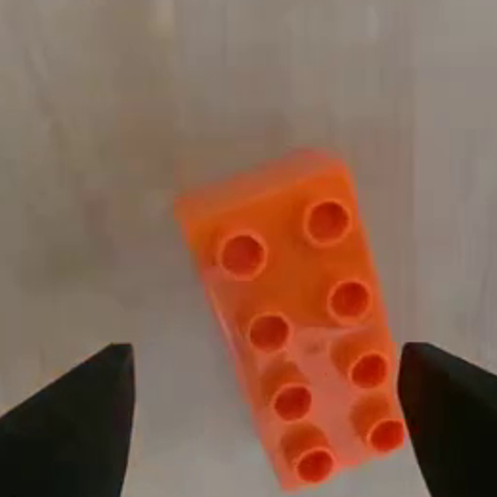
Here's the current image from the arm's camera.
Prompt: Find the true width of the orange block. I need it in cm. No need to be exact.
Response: 3

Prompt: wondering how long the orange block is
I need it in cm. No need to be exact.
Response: 6

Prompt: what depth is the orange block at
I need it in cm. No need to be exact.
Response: 11

